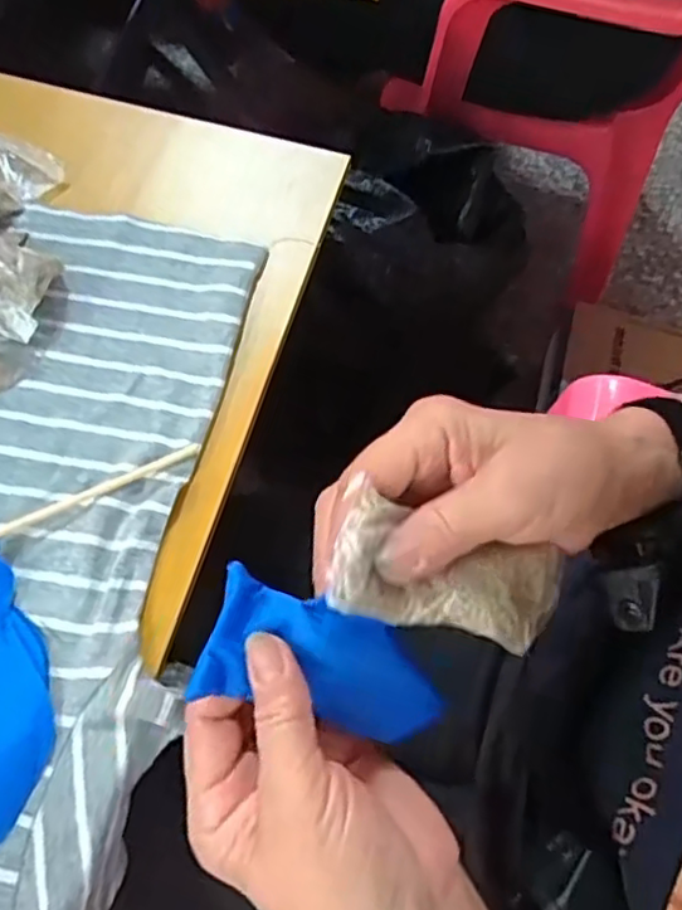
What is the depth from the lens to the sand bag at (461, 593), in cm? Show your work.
Opposite edges: (335, 536), (550, 617)
True size across the view ~ 8.9 cm
Size in pixels = sqrt((550 - 335)**2 + (617 - 536)**2) = 230 px
Focal length ~ 750 px
Distance = focal length * true size / size in pixels = 750 * 8.9 / 230 = 29.0 cm
